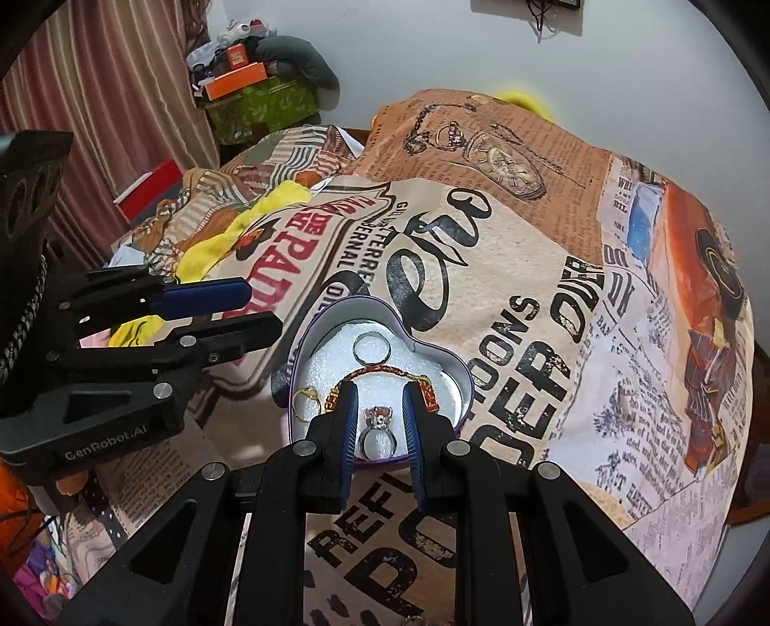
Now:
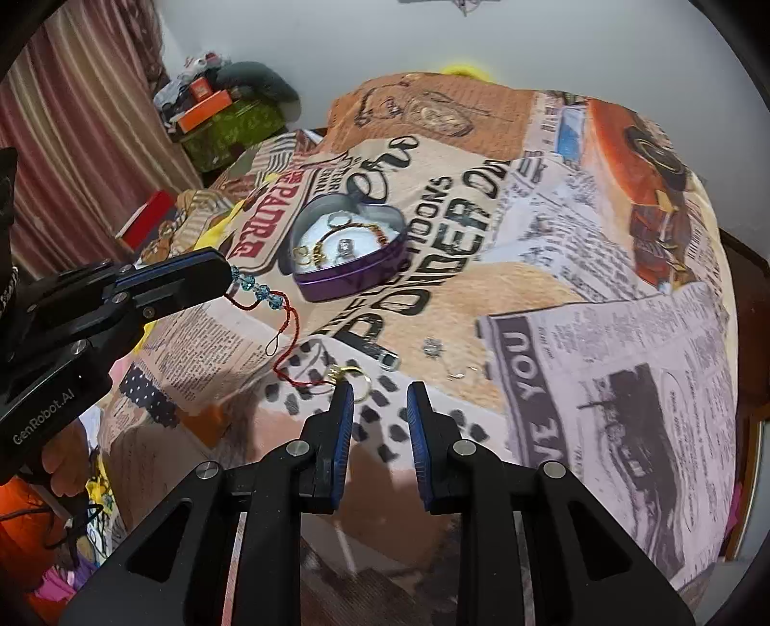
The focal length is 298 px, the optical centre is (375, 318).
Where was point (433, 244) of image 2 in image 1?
[493, 408]
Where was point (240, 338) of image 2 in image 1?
hidden
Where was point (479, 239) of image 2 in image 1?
[551, 411]
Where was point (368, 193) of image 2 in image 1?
[419, 292]
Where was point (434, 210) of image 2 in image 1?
[507, 353]
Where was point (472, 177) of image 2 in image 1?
[563, 307]
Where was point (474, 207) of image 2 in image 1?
[557, 360]
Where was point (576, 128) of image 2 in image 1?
[649, 215]
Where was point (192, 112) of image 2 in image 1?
[223, 79]
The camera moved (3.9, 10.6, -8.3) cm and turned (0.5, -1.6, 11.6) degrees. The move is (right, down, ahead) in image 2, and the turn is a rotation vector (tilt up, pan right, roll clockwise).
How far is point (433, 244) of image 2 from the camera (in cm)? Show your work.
Same point in image 1: (493, 408)
Lens distortion: too large to triangulate
Estimated depth ≈ 25.2 cm
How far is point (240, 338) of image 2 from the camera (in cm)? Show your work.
Same point in image 1: hidden, so can't triangulate
Estimated depth ≈ 21.7 cm
